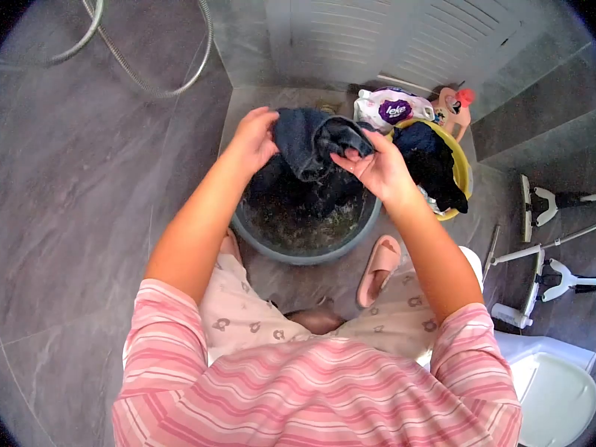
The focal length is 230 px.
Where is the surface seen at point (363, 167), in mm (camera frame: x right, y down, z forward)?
(105, -91, 354)

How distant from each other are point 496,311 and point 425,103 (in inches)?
39.84

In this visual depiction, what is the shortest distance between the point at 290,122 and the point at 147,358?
1.278 feet

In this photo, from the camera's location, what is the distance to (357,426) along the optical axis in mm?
187

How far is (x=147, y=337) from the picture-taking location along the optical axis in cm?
18.9

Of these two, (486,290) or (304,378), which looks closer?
(304,378)

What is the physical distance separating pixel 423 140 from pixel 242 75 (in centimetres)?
76.4

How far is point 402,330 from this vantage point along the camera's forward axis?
1.234ft

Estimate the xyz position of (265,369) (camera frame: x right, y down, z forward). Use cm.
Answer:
(-4.5, 19.9, 26.7)

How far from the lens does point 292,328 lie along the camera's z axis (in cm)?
47.4

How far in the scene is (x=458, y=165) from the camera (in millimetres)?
703

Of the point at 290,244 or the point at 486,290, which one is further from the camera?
the point at 486,290

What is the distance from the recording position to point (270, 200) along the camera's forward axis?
0.70 metres

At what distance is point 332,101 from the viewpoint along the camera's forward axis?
820 mm

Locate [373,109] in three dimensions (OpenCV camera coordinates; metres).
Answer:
(0.267, -0.411, 0.724)

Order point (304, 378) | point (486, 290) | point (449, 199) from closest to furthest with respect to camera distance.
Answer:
1. point (304, 378)
2. point (449, 199)
3. point (486, 290)

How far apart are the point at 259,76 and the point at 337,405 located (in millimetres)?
1049

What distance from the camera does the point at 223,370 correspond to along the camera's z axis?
0.23 metres

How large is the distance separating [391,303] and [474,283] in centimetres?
20.0

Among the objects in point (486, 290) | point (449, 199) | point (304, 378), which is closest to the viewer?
point (304, 378)

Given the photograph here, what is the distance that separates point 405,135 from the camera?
0.68m

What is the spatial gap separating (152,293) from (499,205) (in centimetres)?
127.6
